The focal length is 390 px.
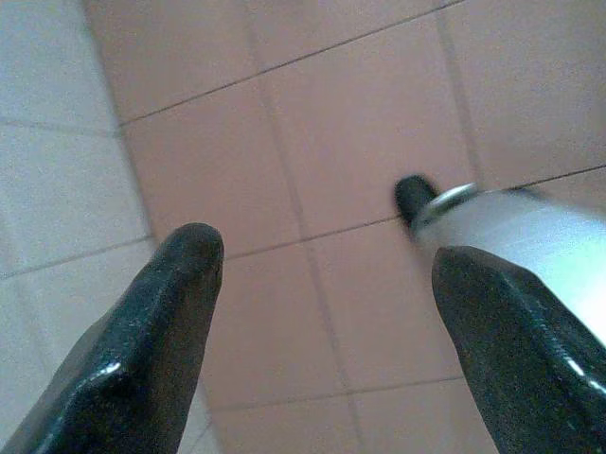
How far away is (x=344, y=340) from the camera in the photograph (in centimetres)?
67.8

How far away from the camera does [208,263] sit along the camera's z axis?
8.8cm

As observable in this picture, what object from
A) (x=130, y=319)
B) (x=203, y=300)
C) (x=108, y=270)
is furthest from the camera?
(x=108, y=270)

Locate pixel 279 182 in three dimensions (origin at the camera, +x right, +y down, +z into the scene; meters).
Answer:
(-0.045, -0.075, 0.654)

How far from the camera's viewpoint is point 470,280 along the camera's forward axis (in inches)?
3.26

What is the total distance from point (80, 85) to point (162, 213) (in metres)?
0.246

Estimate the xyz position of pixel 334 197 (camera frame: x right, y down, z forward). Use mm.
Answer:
(47, -48, 637)

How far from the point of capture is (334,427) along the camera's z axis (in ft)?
2.335

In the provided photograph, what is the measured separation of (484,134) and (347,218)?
0.244m

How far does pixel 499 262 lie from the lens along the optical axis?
80 mm

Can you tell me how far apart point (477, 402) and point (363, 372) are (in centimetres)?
64.6

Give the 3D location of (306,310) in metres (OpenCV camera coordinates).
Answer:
(0.000, 0.149, 0.678)

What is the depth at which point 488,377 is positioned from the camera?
3.00 inches

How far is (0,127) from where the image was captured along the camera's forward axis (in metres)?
0.488

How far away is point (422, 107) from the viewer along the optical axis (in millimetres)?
589

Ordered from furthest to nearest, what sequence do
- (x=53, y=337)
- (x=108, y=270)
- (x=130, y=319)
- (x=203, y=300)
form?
(x=108, y=270) > (x=53, y=337) > (x=203, y=300) > (x=130, y=319)

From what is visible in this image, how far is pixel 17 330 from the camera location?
1.424 ft

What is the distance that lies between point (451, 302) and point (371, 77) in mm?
567

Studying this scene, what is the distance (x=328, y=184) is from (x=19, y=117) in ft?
1.461

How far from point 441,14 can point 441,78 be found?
0.091 metres

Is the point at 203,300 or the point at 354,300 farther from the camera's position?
the point at 354,300

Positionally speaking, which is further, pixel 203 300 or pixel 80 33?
pixel 80 33

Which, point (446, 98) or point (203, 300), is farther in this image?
point (446, 98)
